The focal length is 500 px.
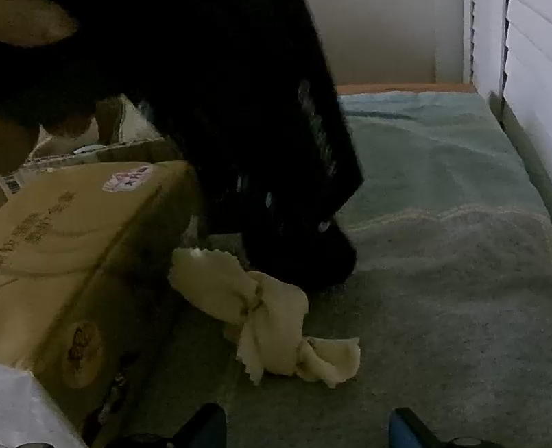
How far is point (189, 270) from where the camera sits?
0.663 feet

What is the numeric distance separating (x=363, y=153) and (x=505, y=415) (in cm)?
20.6

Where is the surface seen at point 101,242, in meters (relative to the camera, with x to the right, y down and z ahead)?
(-0.065, 0.006, 0.184)

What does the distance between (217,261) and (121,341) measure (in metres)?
0.048

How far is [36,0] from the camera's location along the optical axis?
9.8cm

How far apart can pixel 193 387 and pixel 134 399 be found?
0.080 ft

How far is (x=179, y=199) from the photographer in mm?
226

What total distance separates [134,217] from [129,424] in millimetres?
81

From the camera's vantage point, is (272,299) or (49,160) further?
(49,160)

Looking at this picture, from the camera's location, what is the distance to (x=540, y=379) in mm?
167

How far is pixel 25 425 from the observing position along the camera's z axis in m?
0.157

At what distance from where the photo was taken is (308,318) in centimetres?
21.1

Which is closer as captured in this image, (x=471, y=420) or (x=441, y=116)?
(x=471, y=420)

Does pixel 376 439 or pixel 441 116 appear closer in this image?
pixel 376 439

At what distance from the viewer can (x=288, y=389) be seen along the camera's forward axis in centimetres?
18.5

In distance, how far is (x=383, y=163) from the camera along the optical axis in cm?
31.3

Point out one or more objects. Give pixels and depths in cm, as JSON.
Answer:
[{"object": "knotted cream cloth", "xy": [269, 327], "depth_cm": 18.9}, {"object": "tissue pack", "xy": [52, 296], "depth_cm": 16.2}]

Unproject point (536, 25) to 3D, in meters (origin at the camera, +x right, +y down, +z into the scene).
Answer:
(0.178, -0.148, 0.310)
